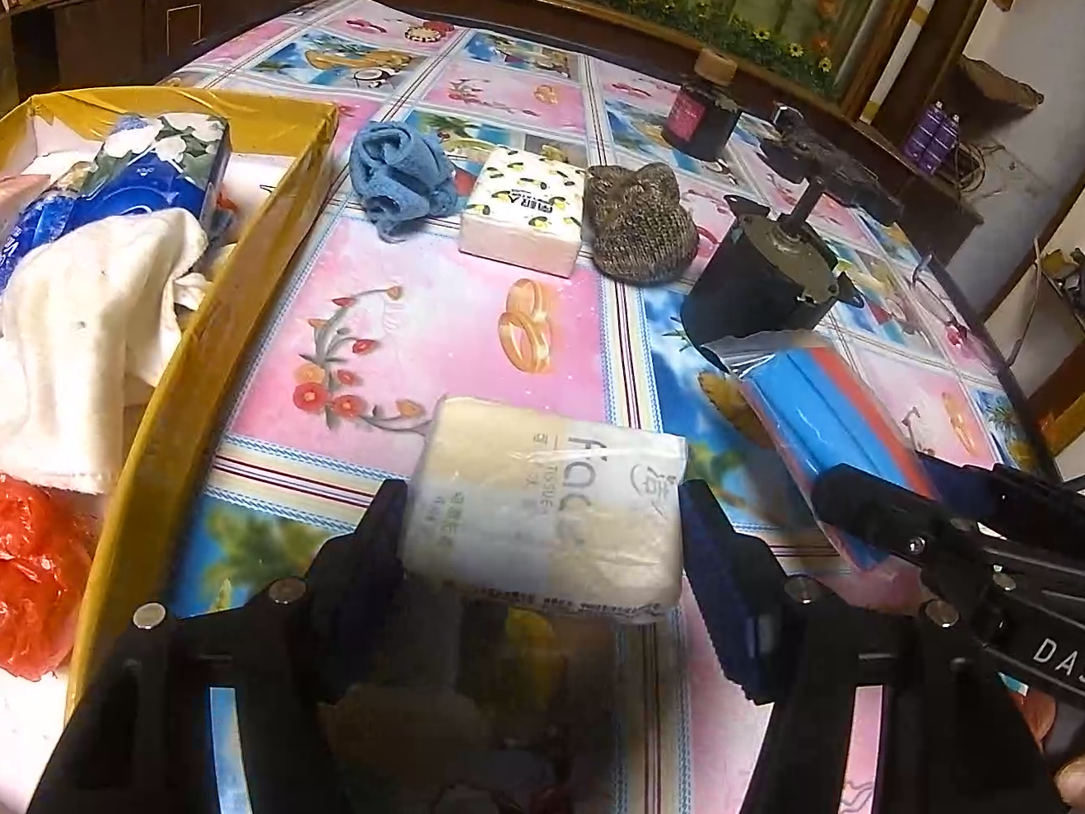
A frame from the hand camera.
Q: From the camera's view, is it untrue that the white facial tissue pack at pixel (x=548, y=509) is not to the right of the blue tissue pack at pixel (x=152, y=170)?
Options: no | yes
A: yes
Q: From the camera's view, which side of the blue tissue pack at pixel (x=152, y=170) should I push, left or right, to slide it toward the knitted hat?
Options: left | right
A: left
Q: Would turning the camera to the right make the yellow box at pixel (x=219, y=311) drift toward the edge of the frame?
Options: yes | no
A: yes
Q: If you stood in front of the camera, facing it, which way, left or right, would you turn your head to look straight at the yellow box at pixel (x=219, y=311)?
Options: left | right
A: right
Q: If rows were numbered upward starting from the bottom edge, which of the lemon-print tissue pack at pixel (x=528, y=213) or the white facial tissue pack at pixel (x=548, y=509) would be in a higher-numbered row?
Options: the white facial tissue pack | the lemon-print tissue pack
A: the lemon-print tissue pack
